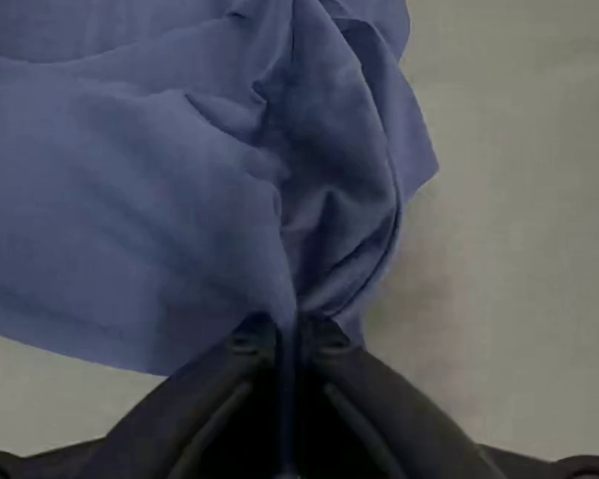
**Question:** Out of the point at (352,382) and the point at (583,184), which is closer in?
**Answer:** the point at (352,382)

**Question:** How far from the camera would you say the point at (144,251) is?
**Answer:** 6.7 inches

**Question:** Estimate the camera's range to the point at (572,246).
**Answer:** 7.4 inches

